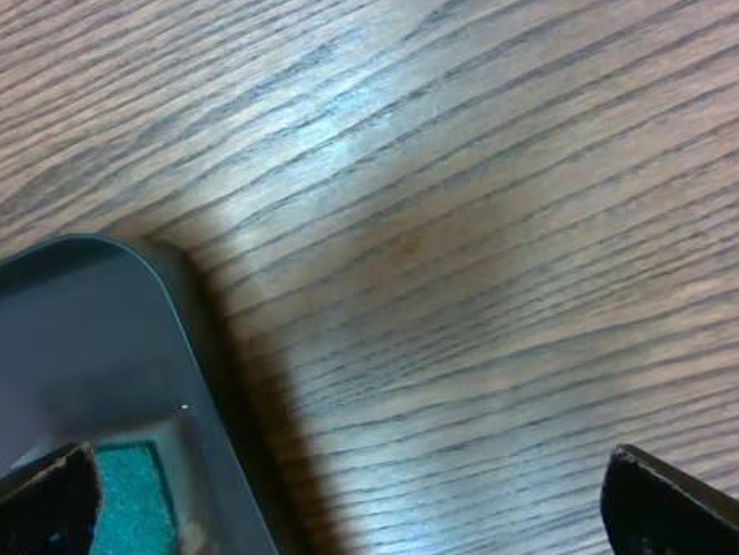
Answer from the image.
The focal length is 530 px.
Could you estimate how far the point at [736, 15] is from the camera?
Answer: 16.7 centimeters
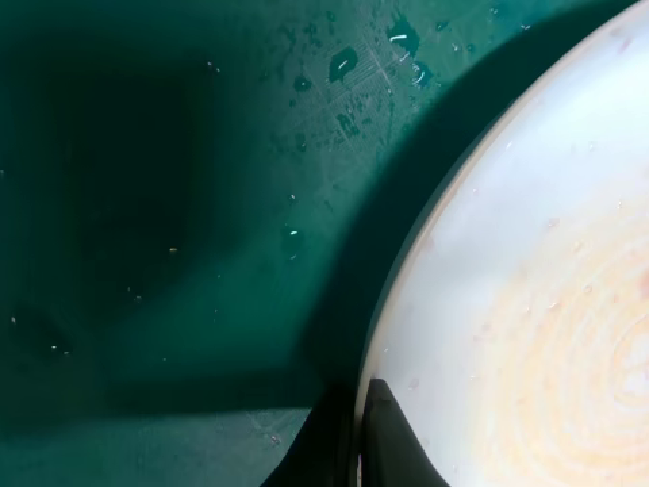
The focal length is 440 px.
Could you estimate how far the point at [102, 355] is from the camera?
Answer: 8.6 centimeters
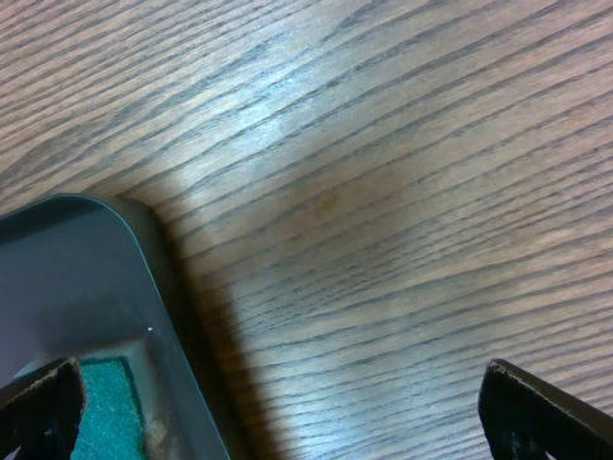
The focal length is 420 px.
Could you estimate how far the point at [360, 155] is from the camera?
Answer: 17.8 centimeters
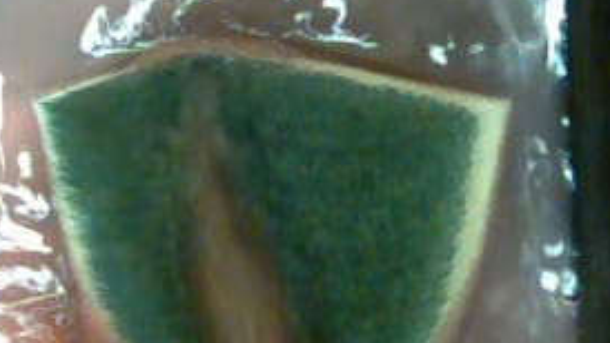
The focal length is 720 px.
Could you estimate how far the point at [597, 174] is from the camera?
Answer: 9.8 centimeters
